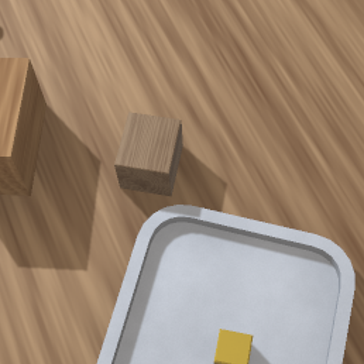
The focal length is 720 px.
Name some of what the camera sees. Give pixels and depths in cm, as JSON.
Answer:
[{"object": "cube", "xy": [233, 351], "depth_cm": 39.4}, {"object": "tray", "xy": [207, 294], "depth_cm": 42.9}, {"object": "block", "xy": [148, 154], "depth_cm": 43.7}]

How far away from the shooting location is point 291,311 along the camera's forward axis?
0.42 metres

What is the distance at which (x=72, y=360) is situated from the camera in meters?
0.42

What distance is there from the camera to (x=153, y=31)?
0.52 metres

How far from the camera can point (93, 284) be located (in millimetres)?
437

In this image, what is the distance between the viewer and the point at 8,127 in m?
0.43

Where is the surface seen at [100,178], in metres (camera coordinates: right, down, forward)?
(-0.053, -0.002, 0.469)

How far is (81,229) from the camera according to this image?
0.45m

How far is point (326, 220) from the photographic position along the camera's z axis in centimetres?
45.0

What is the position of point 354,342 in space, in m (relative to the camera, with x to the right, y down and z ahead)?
(0.099, 0.092, 0.416)

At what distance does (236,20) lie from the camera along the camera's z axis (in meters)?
0.52
